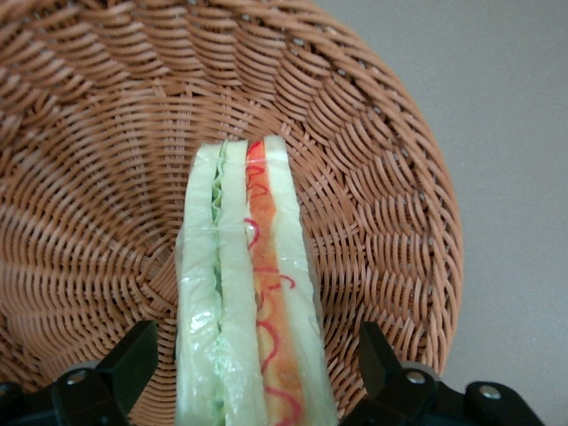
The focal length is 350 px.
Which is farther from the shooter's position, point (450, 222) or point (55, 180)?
point (55, 180)

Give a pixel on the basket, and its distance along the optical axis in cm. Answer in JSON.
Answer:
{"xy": [373, 134], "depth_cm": 16.6}

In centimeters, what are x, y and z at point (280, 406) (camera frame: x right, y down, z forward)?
(-0.2, 5.7, 10.4)

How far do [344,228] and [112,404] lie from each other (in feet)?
0.482

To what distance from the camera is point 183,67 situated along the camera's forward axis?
7.04 inches

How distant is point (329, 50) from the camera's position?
0.147 meters

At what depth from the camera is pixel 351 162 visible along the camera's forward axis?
0.190 meters

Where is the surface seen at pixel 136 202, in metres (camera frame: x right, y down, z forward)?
(-0.085, -0.008, 0.194)

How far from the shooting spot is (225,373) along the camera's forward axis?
4.23 inches

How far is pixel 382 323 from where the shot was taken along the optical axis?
200mm

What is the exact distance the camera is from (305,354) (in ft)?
0.376

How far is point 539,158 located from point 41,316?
12.66 inches

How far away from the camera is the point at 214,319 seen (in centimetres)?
11.8

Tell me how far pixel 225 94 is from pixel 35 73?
0.090 metres

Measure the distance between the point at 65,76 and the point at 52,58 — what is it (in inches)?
0.40

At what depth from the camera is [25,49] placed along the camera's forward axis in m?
0.153

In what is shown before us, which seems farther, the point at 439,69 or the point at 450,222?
the point at 439,69

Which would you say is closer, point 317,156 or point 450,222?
point 450,222
